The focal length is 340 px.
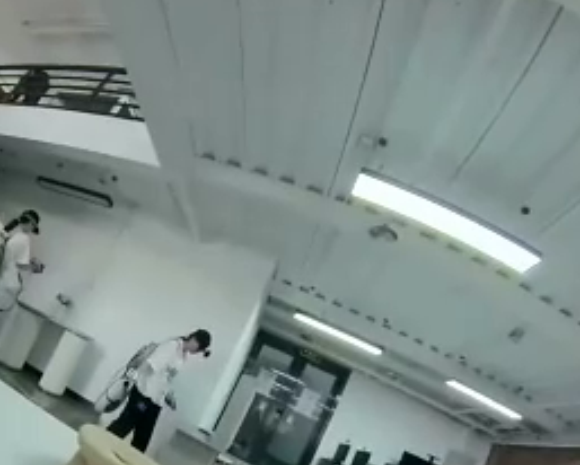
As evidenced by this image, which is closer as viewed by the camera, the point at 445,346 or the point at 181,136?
the point at 181,136

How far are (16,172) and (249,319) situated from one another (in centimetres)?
391.6

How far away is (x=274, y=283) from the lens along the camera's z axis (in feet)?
15.012

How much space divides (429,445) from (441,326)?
206.5cm

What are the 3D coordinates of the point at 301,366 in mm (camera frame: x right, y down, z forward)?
(224, 1809, 4563)

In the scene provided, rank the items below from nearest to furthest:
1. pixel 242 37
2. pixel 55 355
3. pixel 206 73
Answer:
pixel 242 37
pixel 206 73
pixel 55 355

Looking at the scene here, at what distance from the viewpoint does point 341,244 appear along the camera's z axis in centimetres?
346.1

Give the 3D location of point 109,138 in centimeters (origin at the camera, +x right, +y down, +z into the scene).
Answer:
(-166.7, -100.6, 309.7)

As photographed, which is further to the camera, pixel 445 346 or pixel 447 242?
pixel 445 346

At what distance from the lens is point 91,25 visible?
4725 millimetres

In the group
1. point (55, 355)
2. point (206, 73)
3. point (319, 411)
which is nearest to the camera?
point (206, 73)

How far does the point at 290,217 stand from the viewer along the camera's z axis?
3.384 m

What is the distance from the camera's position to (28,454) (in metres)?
0.375

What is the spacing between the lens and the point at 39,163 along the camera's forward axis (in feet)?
12.556

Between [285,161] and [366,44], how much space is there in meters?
1.136

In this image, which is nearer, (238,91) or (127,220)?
(238,91)

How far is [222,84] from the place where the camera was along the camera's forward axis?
2344mm

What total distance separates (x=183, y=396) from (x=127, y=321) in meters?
1.054

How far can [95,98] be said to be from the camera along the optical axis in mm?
3653

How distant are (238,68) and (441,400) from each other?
5019 mm

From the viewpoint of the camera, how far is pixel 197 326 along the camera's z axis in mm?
3487

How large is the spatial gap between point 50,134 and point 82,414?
3020 mm

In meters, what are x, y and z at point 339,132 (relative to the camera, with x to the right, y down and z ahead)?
(0.336, -0.660, 2.415)
